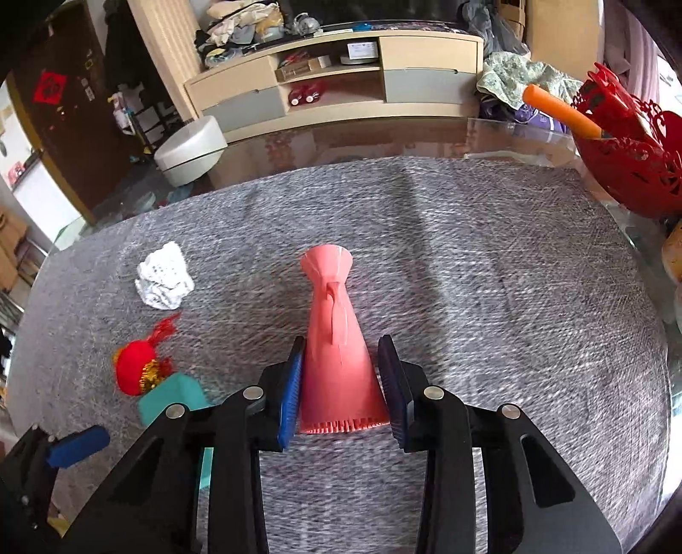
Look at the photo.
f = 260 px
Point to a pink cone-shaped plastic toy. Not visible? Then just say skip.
(336, 341)
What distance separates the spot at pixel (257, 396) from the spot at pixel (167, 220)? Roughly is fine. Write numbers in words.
two hundred forty-two millimetres
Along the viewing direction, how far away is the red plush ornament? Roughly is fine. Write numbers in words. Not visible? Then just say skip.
one hundred thirteen millimetres
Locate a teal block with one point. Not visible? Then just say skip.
(177, 388)
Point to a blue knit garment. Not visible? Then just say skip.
skip
